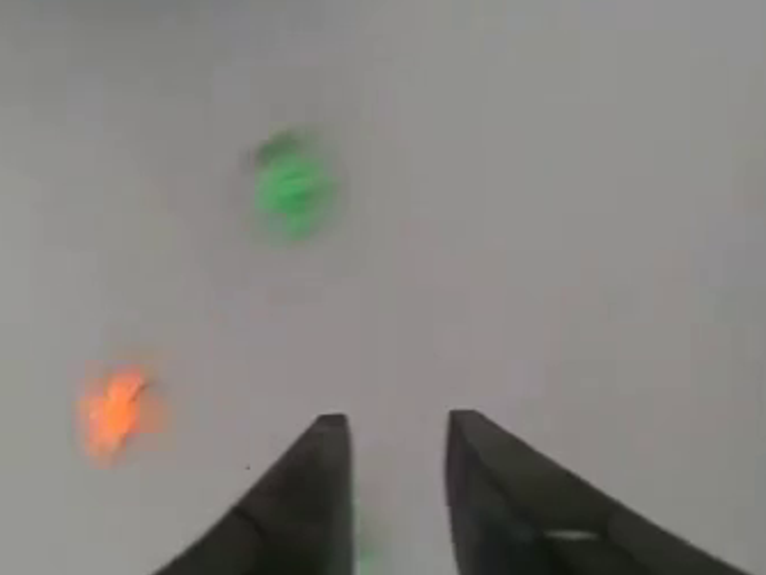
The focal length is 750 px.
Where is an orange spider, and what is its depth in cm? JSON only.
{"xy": [118, 413], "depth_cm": 24.8}
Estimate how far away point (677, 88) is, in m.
0.223
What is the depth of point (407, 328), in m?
0.232
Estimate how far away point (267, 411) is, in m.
0.237
